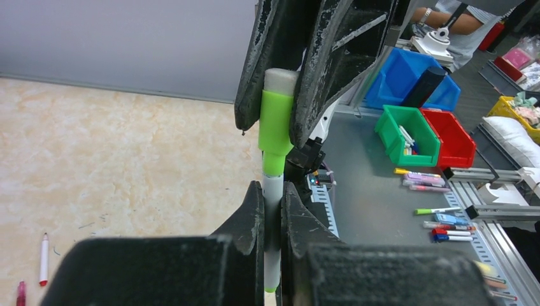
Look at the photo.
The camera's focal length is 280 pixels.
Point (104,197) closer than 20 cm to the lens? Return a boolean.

False

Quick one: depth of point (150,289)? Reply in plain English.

The distance between the lens and point (150,289) is 3.1 cm.

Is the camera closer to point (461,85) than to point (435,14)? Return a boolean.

False

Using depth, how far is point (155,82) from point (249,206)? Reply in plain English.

The vector from point (155,82) to point (249,206) has a length of 78.4 cm.

